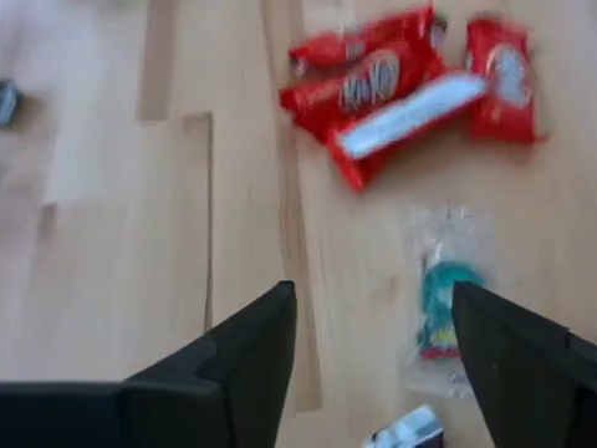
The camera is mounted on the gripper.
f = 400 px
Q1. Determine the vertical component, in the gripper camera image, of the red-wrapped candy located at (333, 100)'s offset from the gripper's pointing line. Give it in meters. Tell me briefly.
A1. Should be 0.047m up.

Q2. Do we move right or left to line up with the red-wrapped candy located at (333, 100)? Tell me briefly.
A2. Left, judging by the image.

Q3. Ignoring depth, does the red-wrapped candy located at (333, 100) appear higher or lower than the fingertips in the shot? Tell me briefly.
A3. In the shot, the red-wrapped candy located at (333, 100) appears higher than the fingertips.

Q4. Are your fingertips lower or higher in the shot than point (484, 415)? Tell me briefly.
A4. The fingertips are higher in the shot.

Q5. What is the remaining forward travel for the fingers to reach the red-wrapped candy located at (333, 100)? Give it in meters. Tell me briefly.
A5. 0.102m along the approach axis.

